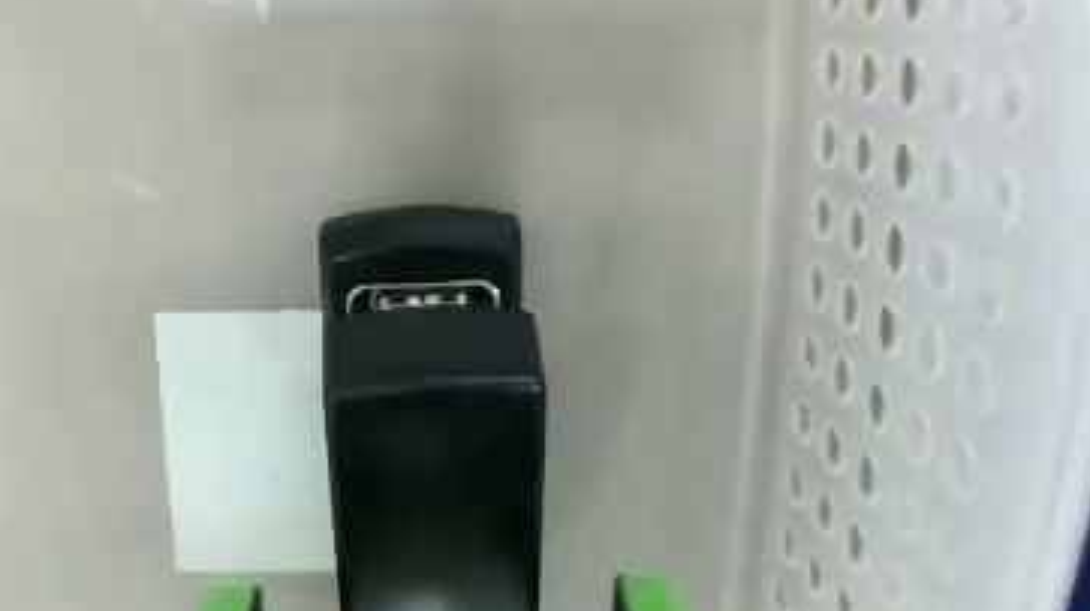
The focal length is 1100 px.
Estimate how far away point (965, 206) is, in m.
0.132
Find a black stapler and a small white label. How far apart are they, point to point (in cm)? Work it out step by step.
Black stapler: pixel (432, 555), depth ≈ 14.1 cm
Small white label: pixel (239, 437), depth ≈ 19.0 cm
Difference across the image ≈ 3.5 cm
Depth difference = 19.0 - 14.1 = 4.9 cm
Distance = √(difference across the image² + depth difference²) = √(3.5² + 4.9²) = 6.0 cm
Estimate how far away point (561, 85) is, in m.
0.173
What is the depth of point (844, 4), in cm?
15.6
